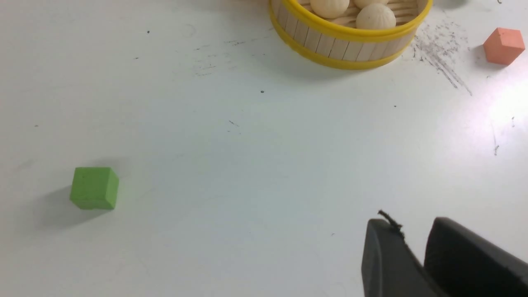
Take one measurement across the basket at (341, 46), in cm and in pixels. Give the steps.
Actual size ≈ 18.3 cm
Edges: (279, 34), (414, 34)
Size in the image = 414 - 279 = 135 px
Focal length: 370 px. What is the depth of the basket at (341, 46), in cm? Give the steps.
Depth = focal length * actual size / size in the image = 370 * 18.3 / 135 = 50.2 cm
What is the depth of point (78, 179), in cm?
37.7
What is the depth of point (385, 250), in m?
0.096
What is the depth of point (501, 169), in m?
0.469
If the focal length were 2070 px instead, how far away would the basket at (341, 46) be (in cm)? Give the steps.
Depth = focal length * actual size / size in the image = 2070 * 18.3 / 135 = 280.6 cm
